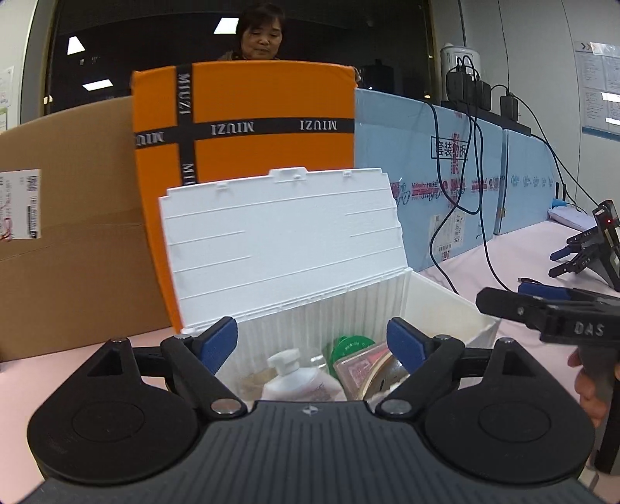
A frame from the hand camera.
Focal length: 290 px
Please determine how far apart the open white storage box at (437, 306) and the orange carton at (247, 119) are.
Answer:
0.236 metres
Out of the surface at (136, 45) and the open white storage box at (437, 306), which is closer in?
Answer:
the open white storage box at (437, 306)
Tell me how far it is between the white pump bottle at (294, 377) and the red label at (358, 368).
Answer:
0.062 metres
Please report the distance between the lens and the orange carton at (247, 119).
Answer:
0.227 metres
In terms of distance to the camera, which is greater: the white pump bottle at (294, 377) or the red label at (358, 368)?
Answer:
the red label
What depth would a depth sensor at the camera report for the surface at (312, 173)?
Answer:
0.241 metres
